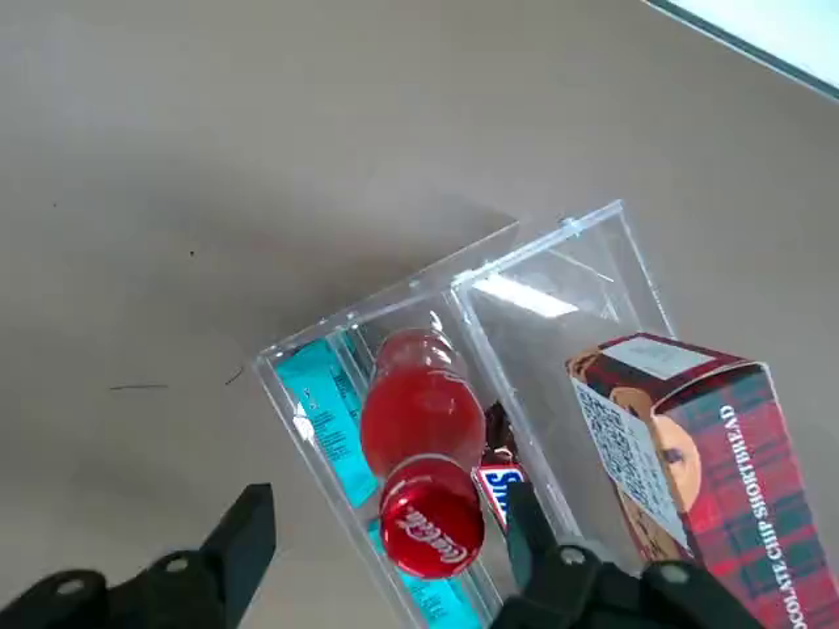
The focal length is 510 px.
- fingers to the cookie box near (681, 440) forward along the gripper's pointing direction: 5mm
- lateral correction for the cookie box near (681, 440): right
